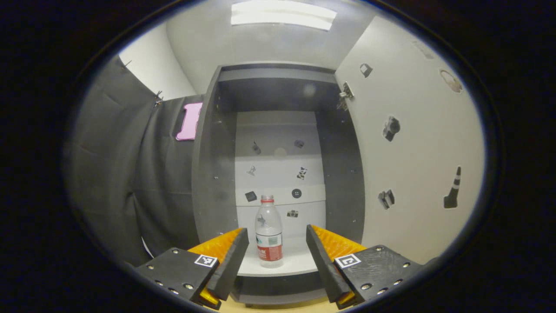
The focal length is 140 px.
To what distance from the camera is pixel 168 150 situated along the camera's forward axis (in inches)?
26.73

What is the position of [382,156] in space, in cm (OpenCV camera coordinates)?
(21.0, -0.6, 21.9)

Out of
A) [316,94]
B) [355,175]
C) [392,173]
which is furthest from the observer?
[316,94]

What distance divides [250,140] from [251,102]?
0.187m

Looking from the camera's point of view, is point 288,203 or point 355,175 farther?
point 288,203

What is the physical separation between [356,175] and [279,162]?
1.052 feet

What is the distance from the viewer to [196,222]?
0.209m

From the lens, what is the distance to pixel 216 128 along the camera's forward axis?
0.336 meters

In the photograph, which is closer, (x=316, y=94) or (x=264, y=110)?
(x=316, y=94)

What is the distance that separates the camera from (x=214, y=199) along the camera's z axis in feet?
0.978

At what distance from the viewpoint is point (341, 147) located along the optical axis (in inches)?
16.35

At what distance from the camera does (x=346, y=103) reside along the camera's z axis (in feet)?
1.077

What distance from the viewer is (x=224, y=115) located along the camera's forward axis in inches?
16.26

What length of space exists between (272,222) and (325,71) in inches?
21.04

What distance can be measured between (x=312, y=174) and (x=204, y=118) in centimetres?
46.4

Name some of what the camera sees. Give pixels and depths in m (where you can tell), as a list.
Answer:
- cabinet door [416,151]
- dark cabinet [210,173]: 0.295 m
- clear plastic bottle [269,232]
- white shelf [299,265]

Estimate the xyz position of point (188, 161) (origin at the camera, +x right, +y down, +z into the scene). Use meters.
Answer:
(-0.508, 0.021, 0.684)

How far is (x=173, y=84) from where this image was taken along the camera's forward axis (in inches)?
48.96
